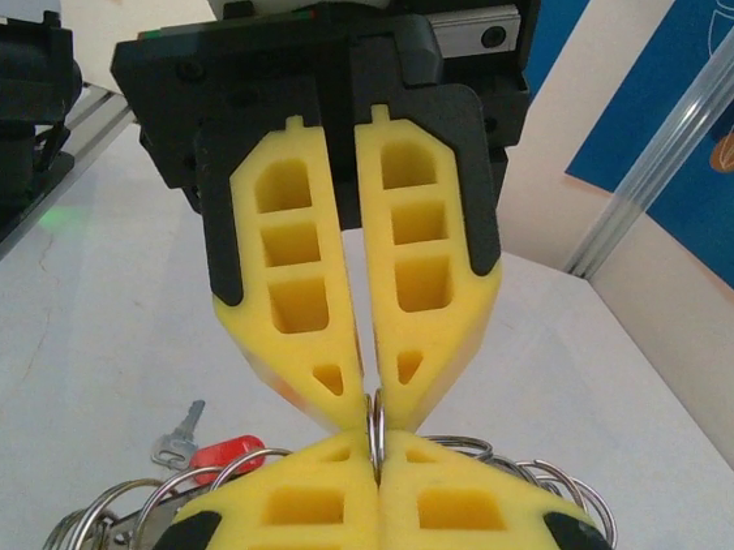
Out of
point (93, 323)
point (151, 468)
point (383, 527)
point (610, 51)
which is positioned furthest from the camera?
point (610, 51)

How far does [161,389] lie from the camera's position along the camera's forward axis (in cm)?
33.0

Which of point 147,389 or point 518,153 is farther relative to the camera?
point 518,153

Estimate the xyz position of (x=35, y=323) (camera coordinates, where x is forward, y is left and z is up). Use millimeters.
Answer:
(331, 214, -32)

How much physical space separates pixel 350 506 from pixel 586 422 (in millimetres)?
492

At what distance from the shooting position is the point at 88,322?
0.349m

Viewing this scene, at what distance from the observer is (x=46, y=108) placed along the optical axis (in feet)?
1.171

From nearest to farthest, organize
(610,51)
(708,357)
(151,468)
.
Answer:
(151,468)
(708,357)
(610,51)

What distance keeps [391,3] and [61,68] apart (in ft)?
1.062

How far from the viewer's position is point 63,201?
445mm

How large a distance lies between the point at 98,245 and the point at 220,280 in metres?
0.371

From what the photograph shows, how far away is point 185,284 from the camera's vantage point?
42.0cm

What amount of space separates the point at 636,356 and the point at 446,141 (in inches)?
26.37

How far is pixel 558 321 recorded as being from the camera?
0.655 metres

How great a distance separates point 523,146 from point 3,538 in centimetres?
72.8

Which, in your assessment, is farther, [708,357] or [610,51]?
[610,51]

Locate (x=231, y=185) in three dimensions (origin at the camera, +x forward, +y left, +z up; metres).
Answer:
(0.103, 0.027, 0.018)

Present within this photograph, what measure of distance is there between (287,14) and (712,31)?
0.796 meters

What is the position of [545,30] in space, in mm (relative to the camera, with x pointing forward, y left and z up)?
(666, -236, 323)

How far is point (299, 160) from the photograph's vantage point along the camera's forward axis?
10.5 centimetres

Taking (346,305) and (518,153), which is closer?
(346,305)

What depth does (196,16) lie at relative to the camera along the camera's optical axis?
2.044ft

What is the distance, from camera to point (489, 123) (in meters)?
0.143
